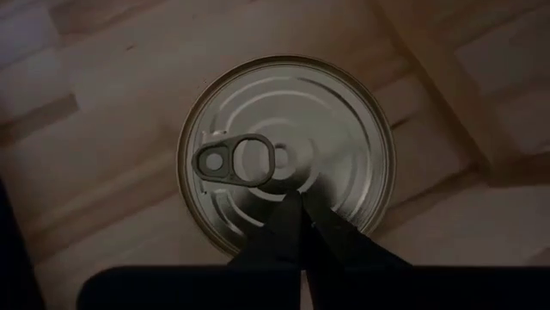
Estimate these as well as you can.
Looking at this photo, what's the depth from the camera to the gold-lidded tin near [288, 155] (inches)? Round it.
5

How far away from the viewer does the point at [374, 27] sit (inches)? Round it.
6

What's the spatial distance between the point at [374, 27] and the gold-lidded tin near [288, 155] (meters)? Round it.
0.08

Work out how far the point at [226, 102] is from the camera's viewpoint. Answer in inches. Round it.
5

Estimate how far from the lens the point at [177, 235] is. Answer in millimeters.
137

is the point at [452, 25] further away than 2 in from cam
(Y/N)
Y.

